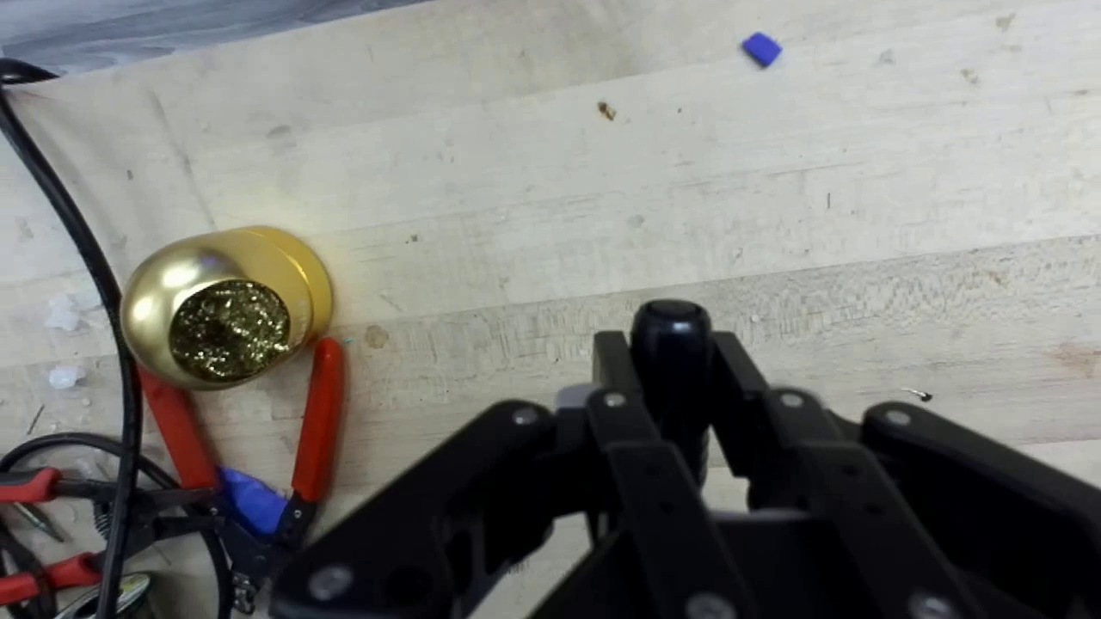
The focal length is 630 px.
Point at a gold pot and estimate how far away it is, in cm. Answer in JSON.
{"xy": [227, 297], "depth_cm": 25.0}
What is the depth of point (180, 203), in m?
0.30
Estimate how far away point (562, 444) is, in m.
0.12
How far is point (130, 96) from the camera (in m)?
0.29
